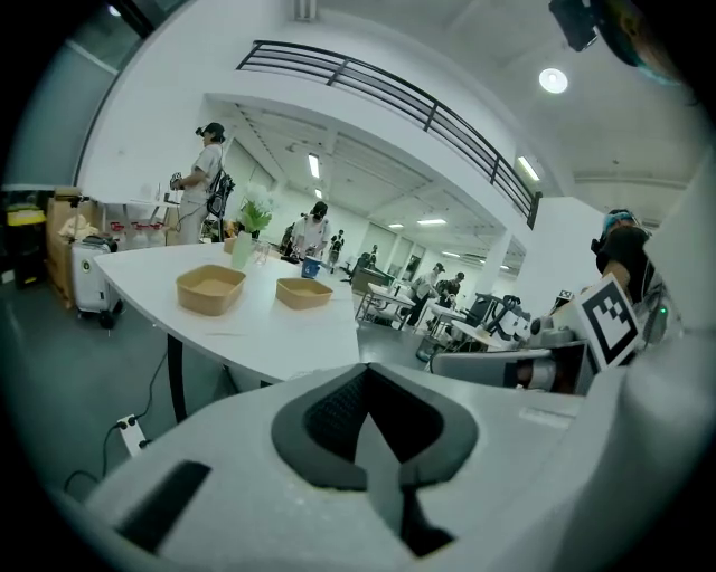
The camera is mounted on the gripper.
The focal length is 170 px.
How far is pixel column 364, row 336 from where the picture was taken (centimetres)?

Pixel column 364, row 336 sits about 203.2 centimetres away.

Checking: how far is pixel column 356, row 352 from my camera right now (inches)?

Depth: 13.3 inches.

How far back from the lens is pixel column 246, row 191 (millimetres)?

Approximately 395 millimetres.

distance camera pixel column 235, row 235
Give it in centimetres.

The camera is 370.2 centimetres from pixel column 235, row 235.

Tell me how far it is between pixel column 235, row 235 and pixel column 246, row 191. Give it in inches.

It comes to 179.4 inches.

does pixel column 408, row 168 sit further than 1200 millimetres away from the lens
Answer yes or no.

yes

